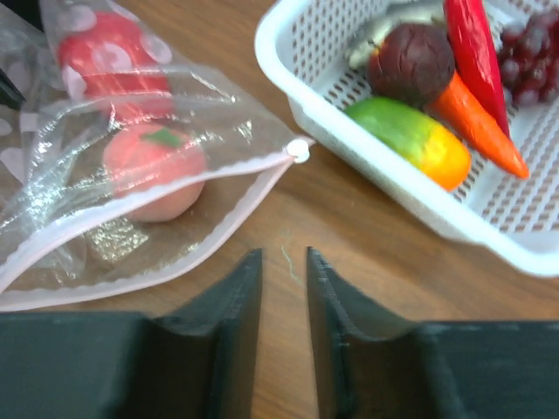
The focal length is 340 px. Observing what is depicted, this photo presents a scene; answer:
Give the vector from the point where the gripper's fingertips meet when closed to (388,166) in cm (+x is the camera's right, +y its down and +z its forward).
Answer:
(6.6, -4.9, 6.8)

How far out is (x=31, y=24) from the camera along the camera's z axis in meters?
0.307

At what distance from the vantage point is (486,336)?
0.107ft

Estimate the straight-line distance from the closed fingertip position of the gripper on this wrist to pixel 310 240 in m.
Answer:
0.160

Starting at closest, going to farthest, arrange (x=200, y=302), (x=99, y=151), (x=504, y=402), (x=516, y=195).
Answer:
(x=504, y=402), (x=200, y=302), (x=99, y=151), (x=516, y=195)

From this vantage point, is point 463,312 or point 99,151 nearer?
point 99,151

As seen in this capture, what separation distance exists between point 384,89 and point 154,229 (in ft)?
0.748

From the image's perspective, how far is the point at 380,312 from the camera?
0.265ft

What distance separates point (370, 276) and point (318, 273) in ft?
0.673

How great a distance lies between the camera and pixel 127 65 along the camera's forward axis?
257mm

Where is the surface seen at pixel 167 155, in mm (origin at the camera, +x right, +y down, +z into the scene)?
(-77, -38, 221)

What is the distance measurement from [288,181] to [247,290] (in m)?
0.227

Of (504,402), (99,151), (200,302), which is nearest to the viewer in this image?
(504,402)

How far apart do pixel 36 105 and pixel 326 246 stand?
272 millimetres

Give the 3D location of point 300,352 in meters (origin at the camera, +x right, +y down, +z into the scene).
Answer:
(0.012, 0.114, 0.284)

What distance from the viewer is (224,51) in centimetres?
34.2

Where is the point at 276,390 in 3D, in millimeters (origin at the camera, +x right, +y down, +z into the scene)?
(-8, 142, 275)

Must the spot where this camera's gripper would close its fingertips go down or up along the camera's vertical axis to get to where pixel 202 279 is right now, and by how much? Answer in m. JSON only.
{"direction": "down", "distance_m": 0.036}

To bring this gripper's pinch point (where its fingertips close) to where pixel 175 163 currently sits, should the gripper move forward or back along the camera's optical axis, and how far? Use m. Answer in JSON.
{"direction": "forward", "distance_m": 0.071}

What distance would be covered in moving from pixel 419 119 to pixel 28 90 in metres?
0.330

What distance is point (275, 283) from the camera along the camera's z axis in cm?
29.5

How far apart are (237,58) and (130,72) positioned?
121 millimetres

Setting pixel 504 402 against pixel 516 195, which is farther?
pixel 516 195

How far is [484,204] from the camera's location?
1.051 ft

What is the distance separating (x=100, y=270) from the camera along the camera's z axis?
28.0 cm

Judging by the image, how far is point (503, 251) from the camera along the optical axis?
220 mm

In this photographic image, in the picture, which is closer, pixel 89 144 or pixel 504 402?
pixel 504 402
